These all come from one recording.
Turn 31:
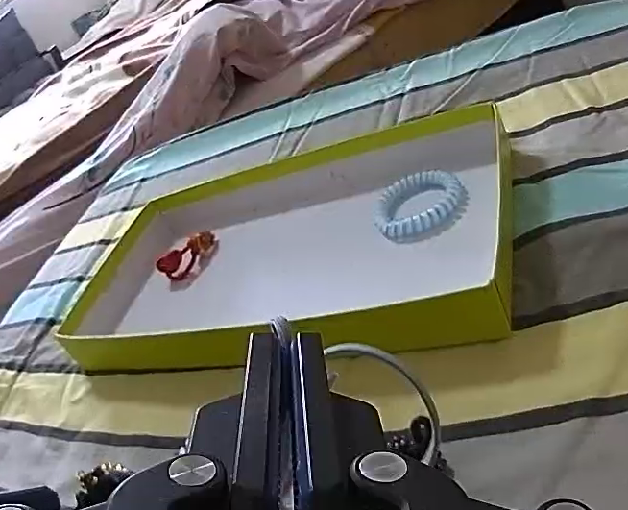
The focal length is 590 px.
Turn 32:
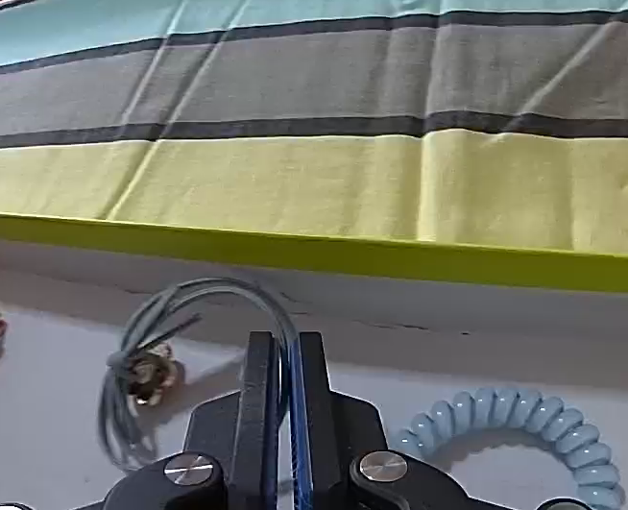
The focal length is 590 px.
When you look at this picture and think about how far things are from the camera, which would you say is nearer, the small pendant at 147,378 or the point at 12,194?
small pendant at 147,378
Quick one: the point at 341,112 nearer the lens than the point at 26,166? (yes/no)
Yes
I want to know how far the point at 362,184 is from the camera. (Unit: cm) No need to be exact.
17
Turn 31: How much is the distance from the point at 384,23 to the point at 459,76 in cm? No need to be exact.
69
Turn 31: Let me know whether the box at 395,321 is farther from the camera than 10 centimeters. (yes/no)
Yes
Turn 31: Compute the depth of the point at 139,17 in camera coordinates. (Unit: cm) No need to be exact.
240
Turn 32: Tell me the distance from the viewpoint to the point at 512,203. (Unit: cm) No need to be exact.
16
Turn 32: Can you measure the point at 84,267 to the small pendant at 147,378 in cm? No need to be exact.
4
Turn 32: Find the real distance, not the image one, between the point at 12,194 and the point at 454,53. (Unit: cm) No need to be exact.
18
